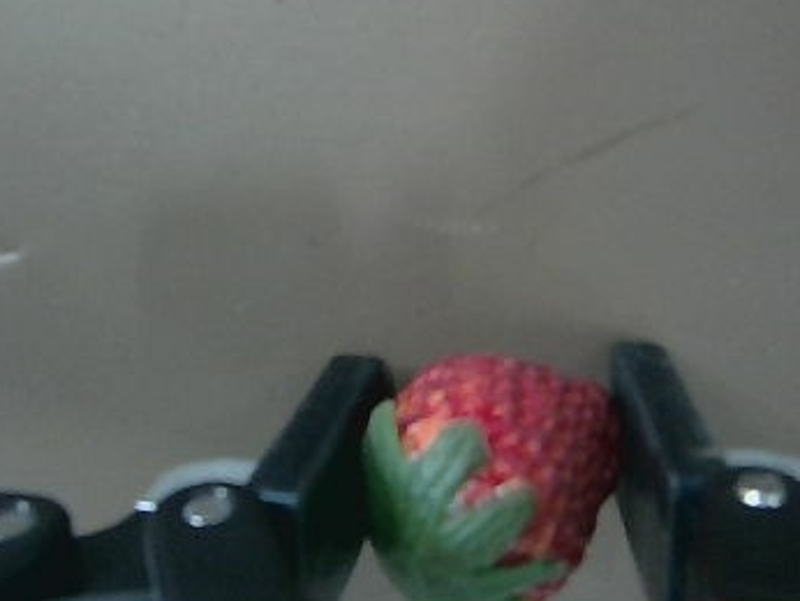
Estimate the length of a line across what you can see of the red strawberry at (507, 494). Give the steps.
Real size ≈ 2.9 cm
Opposite edges: (367, 463), (595, 514)
Size in the image = sqrt((595 - 367)^2 + (514 - 463)^2) = 234 px
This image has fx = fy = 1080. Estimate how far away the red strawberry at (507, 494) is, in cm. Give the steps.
Distance = focal length * real size / size in the image = 1080 * 2.9 / 234 = 13.4 cm
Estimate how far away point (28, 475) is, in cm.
15.1
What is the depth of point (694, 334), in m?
0.148
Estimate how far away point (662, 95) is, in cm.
13.5
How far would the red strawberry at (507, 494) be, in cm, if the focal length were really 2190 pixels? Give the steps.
Distance = focal length * real size / size in the image = 2190 * 2.9 / 234 = 27.1 cm
